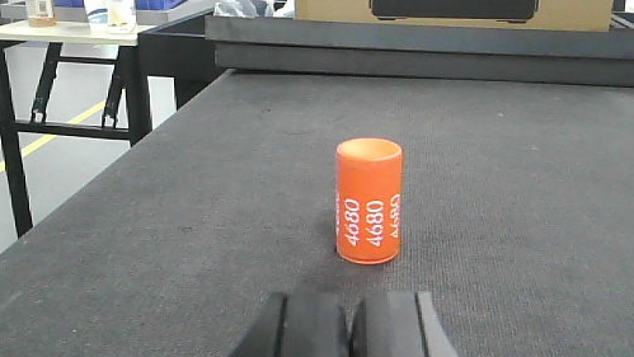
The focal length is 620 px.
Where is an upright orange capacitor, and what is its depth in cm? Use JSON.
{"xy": [369, 200], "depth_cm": 41.9}
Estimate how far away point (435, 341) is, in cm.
9.5
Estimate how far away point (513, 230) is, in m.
0.489
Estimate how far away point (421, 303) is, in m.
0.105
